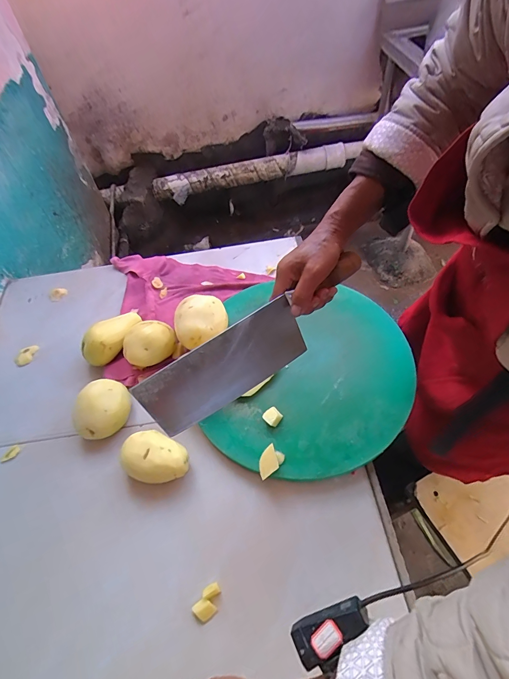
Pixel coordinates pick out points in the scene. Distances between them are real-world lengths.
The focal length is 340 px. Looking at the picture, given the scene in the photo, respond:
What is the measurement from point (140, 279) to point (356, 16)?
1.330 m

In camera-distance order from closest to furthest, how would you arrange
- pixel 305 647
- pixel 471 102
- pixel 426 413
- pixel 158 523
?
1. pixel 305 647
2. pixel 471 102
3. pixel 158 523
4. pixel 426 413

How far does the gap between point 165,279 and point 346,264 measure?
0.504 metres

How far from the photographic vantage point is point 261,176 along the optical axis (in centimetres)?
172.7

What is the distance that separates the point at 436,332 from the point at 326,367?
20.2 centimetres

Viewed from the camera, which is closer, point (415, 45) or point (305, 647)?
point (305, 647)

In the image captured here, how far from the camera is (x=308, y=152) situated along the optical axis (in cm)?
166.0

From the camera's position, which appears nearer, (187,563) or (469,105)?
(469,105)

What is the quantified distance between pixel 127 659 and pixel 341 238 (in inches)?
23.92

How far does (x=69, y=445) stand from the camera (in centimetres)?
61.5

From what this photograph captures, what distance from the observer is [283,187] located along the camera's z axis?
1.942 meters

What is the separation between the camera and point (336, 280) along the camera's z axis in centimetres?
45.2

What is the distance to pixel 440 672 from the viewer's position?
0.753 ft

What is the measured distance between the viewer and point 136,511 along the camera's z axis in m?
0.545

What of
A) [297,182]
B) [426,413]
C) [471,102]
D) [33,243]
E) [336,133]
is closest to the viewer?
[471,102]

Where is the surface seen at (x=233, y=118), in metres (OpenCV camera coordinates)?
(-0.095, -1.013, 1.576)

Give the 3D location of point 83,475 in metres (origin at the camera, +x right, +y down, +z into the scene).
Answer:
(-0.290, 0.231, 0.583)

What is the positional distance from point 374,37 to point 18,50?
130.2 centimetres

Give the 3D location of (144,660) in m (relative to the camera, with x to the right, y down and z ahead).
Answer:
(-0.143, 0.418, 0.448)

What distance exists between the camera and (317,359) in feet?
2.062

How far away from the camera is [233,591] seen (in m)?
0.481

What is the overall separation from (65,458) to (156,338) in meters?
0.260
